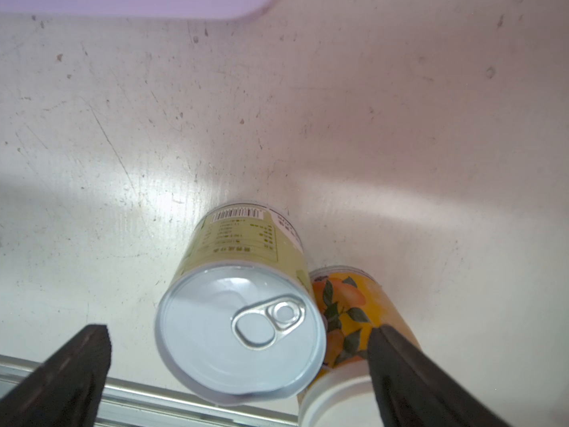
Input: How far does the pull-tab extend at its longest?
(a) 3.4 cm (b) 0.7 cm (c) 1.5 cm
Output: a
